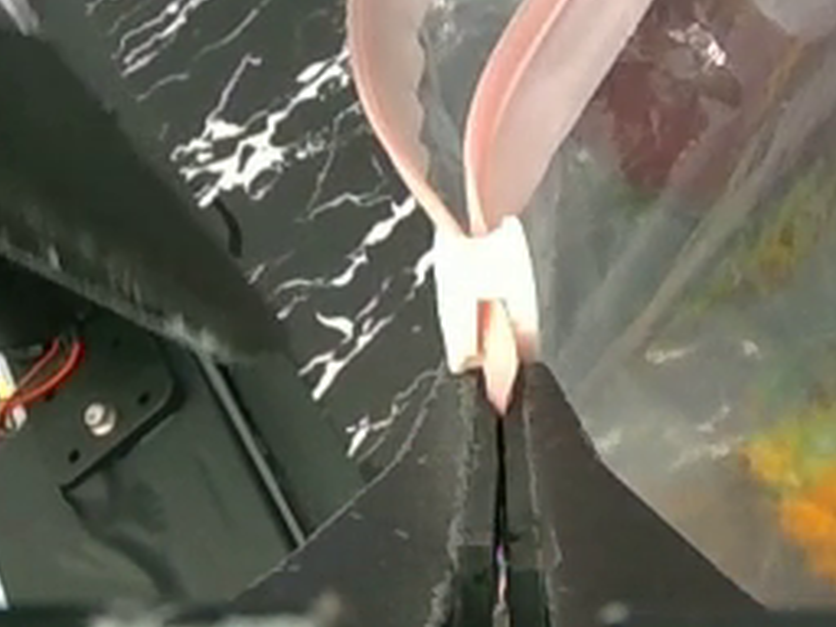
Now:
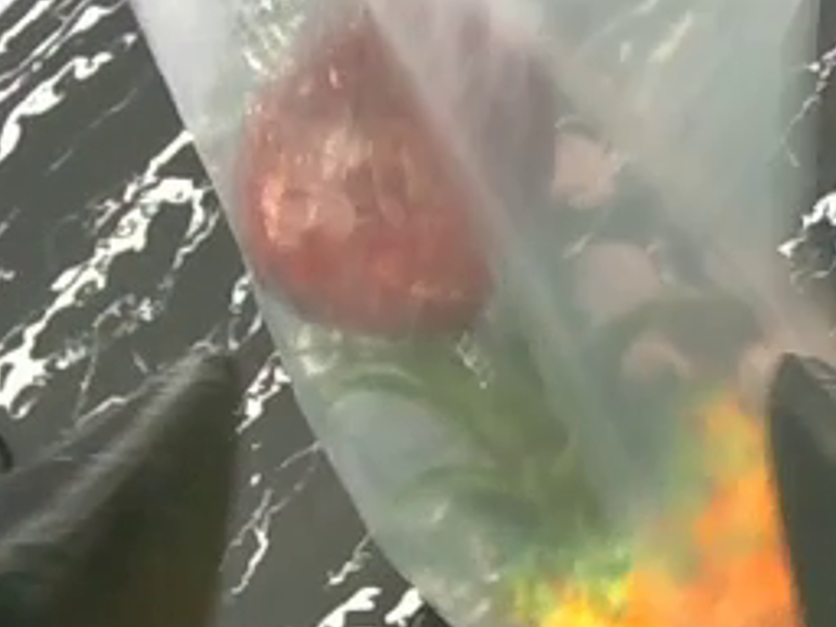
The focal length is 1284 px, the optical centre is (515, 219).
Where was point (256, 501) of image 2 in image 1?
hidden
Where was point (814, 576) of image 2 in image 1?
on the gripper
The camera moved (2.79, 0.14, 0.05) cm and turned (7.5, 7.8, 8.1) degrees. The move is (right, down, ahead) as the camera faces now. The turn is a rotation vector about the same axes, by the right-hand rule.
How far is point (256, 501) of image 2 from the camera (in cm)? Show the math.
Same point in image 1: hidden, so can't triangulate
Depth by eye ≈ 51.1 cm
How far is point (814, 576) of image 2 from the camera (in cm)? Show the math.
Same point in image 1: it moves with the camera, so can't triangulate
Depth by eye ≈ 12.8 cm
